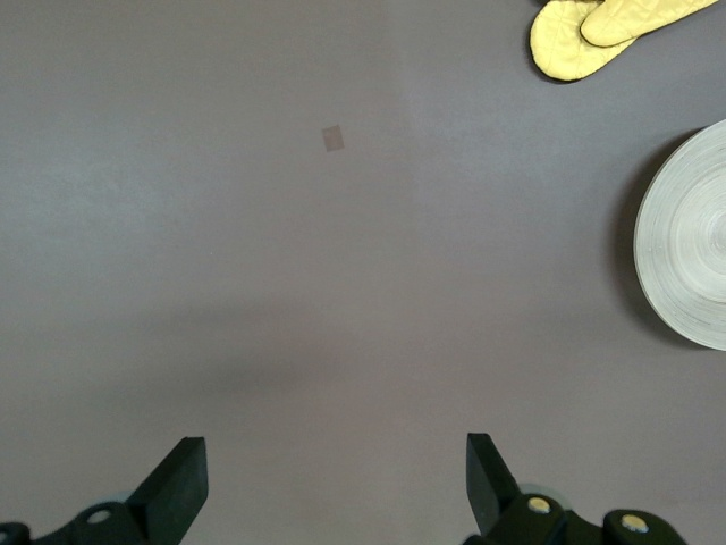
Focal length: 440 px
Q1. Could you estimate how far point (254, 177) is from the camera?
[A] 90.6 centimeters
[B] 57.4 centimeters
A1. B

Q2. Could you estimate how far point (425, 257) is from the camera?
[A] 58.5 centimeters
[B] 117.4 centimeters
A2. A

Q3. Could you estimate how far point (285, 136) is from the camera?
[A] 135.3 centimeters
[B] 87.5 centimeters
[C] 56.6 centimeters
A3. C

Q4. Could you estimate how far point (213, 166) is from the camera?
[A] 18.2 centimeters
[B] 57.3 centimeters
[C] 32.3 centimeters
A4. B

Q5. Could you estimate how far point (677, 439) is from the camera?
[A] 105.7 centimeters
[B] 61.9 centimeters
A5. B

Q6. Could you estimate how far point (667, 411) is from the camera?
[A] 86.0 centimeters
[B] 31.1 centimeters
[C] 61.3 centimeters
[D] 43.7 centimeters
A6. C

